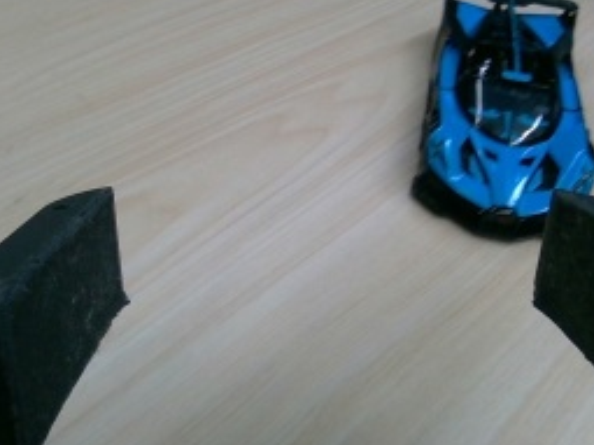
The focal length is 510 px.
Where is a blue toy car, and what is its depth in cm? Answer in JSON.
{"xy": [508, 150], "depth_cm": 20.1}
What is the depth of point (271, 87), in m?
0.262
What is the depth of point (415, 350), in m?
0.167
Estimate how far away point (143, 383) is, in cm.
15.8
